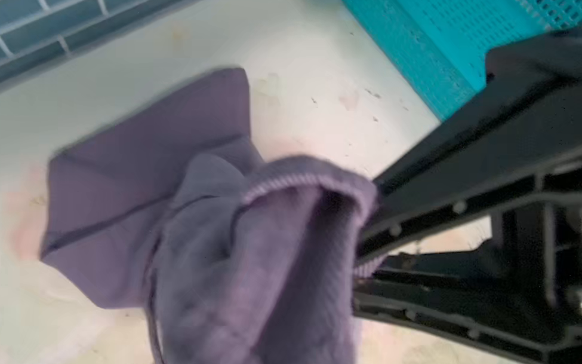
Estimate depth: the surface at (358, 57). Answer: Its depth is about 54.9 centimetres.
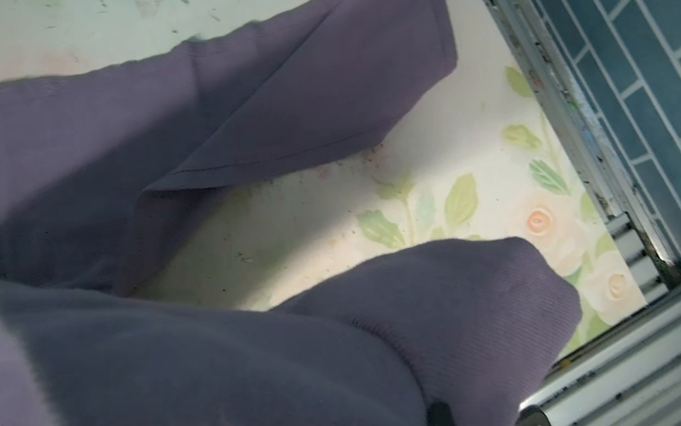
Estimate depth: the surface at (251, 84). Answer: Its depth is about 40.3 centimetres.
